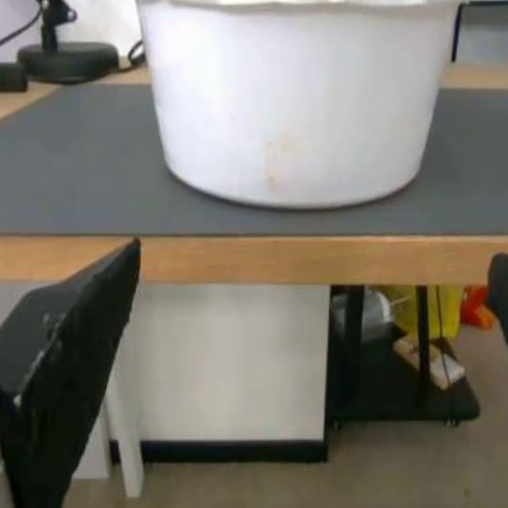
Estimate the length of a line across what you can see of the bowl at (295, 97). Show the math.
True size ~ 18.7 cm
Endpoints: (153, 97), (437, 97)
Size in the image = 437 - 153 = 284 px
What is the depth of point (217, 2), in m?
0.233
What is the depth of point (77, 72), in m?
0.666
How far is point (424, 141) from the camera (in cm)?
32.2
